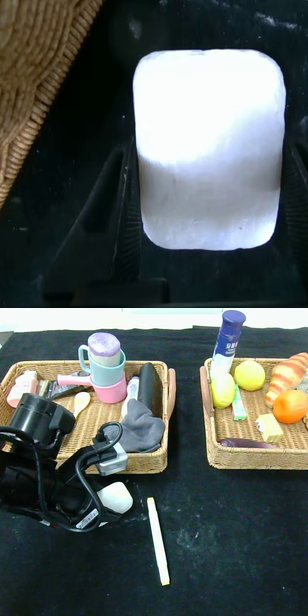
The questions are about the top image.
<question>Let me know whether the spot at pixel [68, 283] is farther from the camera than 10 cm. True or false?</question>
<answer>false</answer>
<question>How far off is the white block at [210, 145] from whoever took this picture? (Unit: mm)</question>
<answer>Its depth is about 99 mm.</answer>
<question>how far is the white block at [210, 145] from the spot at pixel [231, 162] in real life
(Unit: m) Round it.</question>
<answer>They're about 0.01 m apart.</answer>
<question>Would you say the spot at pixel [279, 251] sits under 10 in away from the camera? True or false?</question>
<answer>true</answer>
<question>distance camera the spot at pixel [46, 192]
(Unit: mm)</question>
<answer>Looks like 145 mm.</answer>
